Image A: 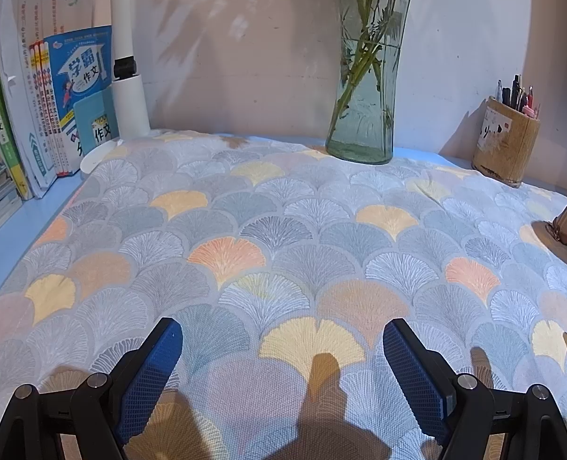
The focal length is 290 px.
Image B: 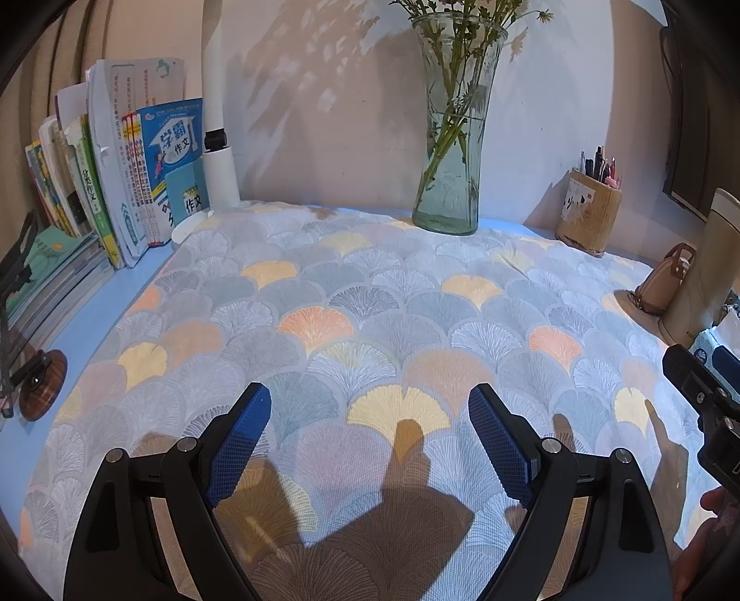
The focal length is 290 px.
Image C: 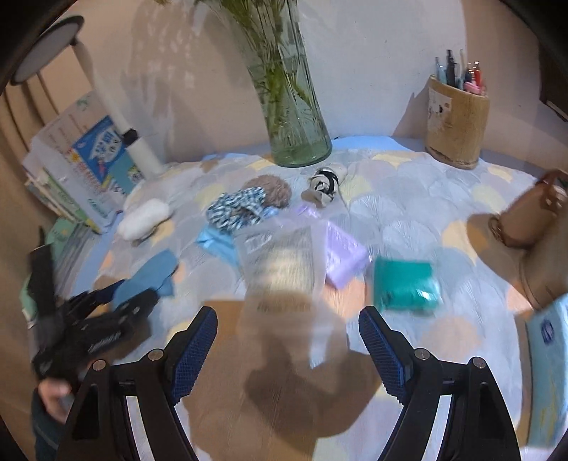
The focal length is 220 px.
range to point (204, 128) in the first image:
44.3 centimeters
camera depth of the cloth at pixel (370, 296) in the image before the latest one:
24.1 centimeters
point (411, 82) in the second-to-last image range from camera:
30.6 centimeters
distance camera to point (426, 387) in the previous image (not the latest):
17.2 centimeters
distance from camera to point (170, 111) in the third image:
33.4 centimeters
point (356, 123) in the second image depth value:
35.5 centimeters
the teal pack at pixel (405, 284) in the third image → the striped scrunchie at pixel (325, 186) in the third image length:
12.8 centimeters
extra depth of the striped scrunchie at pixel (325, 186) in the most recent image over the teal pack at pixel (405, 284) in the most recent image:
7.9 centimeters
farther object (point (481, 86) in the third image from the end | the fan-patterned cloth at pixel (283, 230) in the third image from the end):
point (481, 86) in the third image from the end
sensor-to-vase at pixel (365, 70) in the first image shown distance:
31.2 centimeters
